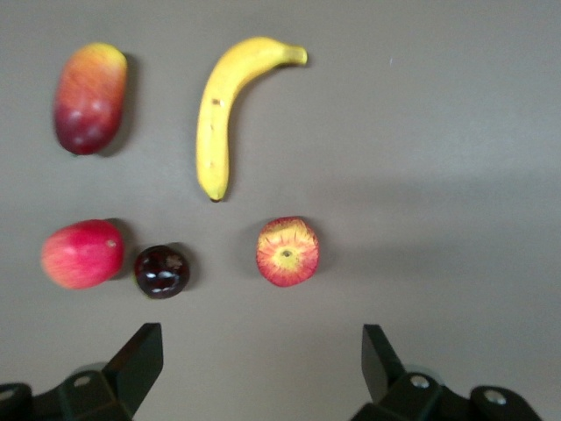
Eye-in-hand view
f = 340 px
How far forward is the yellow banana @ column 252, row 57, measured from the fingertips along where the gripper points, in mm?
207 mm
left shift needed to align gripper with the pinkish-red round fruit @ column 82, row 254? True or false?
true
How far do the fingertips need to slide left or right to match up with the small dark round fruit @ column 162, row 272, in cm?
left 11.9 cm
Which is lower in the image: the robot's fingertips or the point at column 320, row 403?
the point at column 320, row 403
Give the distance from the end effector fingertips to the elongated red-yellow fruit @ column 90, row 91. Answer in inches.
12.7 in
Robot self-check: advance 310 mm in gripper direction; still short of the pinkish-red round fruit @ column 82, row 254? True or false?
false
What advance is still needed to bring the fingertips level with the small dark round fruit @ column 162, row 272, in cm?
19.8 cm
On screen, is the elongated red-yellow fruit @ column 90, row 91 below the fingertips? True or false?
false
